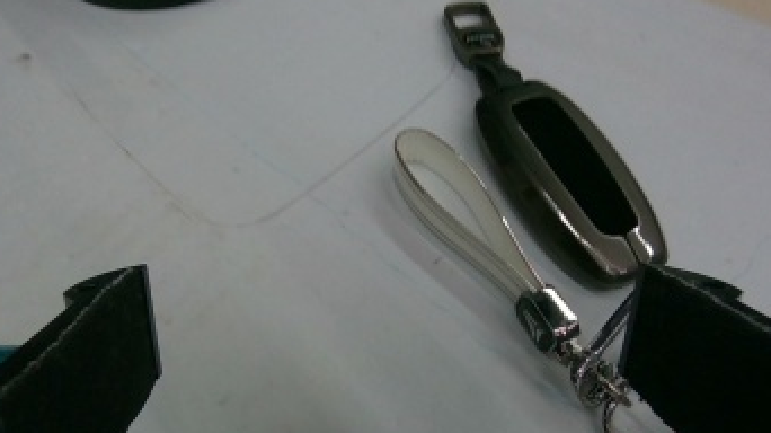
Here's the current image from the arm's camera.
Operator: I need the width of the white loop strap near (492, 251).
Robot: 2.0 centimetres
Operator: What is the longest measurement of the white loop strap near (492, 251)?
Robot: 7.2 centimetres
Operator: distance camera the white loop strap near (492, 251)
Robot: 15.4 centimetres
